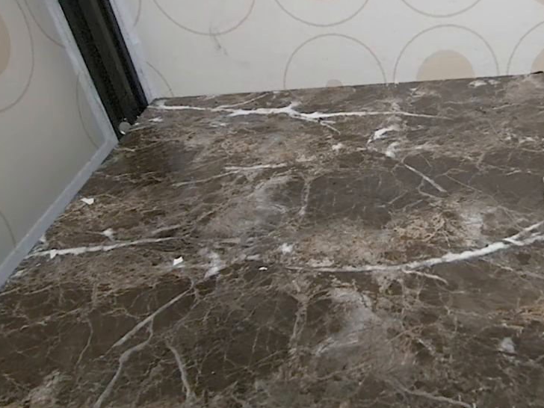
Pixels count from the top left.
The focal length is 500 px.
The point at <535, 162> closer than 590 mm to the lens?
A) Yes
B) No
A) Yes
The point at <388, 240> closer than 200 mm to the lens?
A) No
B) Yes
A) No
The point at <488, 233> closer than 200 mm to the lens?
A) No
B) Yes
A) No
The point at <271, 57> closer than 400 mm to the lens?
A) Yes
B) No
B) No
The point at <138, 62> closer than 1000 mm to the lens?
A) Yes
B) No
A) Yes
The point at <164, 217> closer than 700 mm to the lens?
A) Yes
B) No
A) Yes
